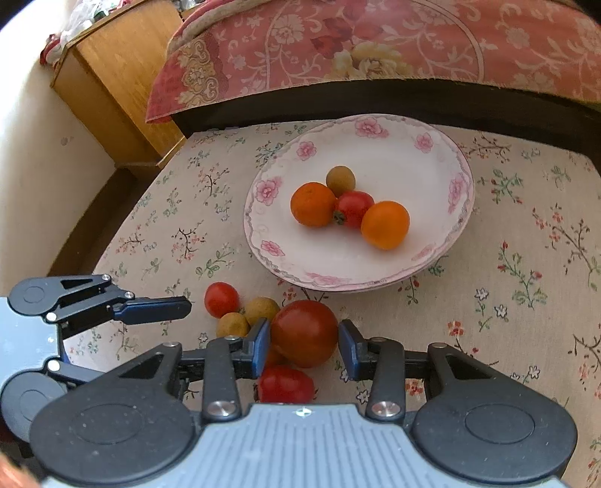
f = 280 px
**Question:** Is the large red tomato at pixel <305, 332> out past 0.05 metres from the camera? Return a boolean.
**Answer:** True

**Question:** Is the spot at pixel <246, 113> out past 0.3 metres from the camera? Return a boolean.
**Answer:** True

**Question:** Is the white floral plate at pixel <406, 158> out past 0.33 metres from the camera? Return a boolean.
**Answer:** False

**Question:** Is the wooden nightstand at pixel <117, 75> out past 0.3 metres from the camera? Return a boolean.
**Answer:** True

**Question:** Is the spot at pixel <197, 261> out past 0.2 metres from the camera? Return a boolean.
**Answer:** True

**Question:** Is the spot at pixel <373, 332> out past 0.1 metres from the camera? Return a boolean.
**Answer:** True

